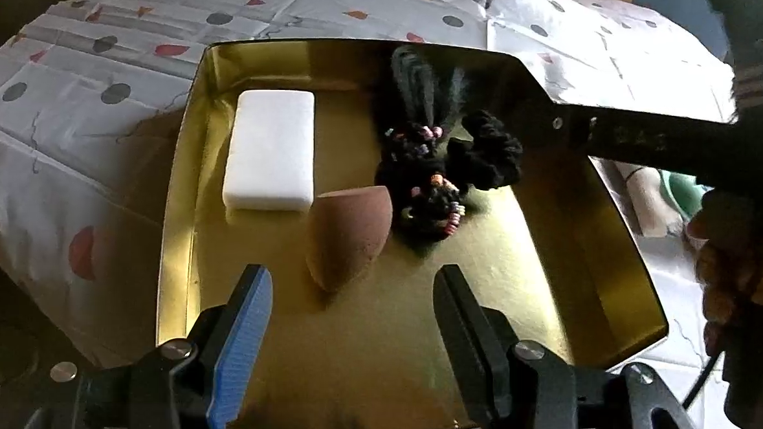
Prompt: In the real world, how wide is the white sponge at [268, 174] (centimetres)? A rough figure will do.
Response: 6 cm.

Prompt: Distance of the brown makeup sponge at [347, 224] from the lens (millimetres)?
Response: 213 mm.

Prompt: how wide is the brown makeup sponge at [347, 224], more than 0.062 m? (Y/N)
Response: N.

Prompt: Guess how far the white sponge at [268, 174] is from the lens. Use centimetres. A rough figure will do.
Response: 25 cm.

